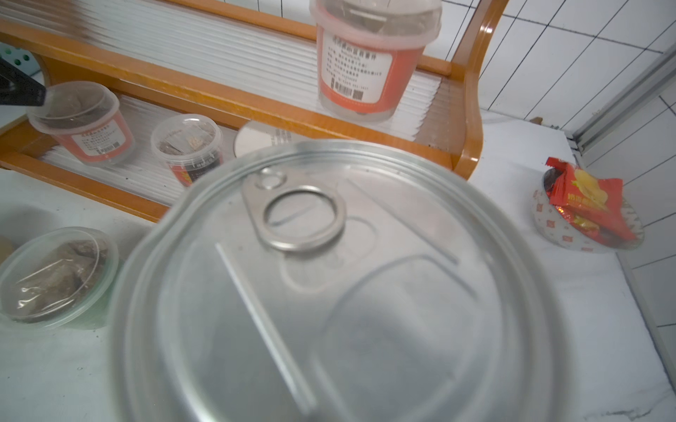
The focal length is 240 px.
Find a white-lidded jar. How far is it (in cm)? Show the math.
Location: (78, 116)
Edges: (66, 148), (108, 89)
Apparent size = √((108 − 66)² + (148 − 89)²) = 72 px
Real size ≈ 8.1 cm
Depth = focal length × real size ÷ apparent size = 240 × 8.1 ÷ 72 = 27.0 cm
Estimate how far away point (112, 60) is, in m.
0.212
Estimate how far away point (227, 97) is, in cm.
20.2
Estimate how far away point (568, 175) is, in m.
0.296
